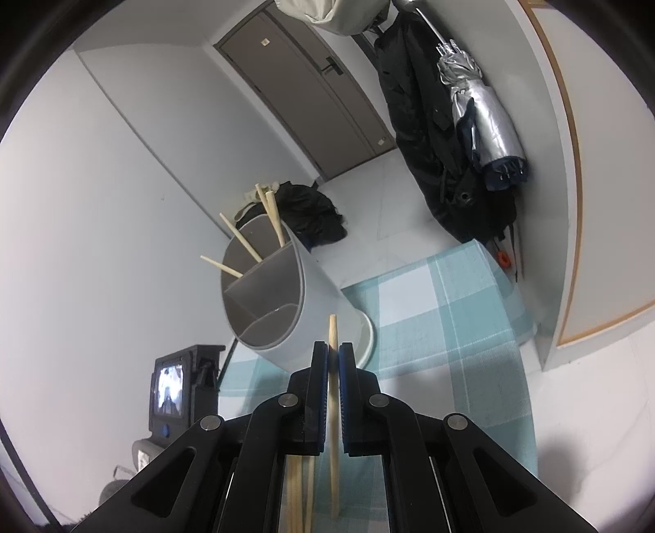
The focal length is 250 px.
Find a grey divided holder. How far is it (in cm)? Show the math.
Location: (260, 306)
Edges: (247, 346), (326, 275)
Span in pixels = √((326 - 247)² + (346 - 275)²) = 106 px
Physical span ≈ 10.4 cm
Depth = focal length × physical span / span in pixels = 250 × 10.4 / 106 = 24.5 cm
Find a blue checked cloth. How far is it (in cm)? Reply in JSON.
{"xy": [449, 317], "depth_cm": 24.5}
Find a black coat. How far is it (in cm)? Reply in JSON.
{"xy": [458, 199], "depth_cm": 35.1}
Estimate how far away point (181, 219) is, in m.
1.126
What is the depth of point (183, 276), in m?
1.078
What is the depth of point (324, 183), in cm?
251.1
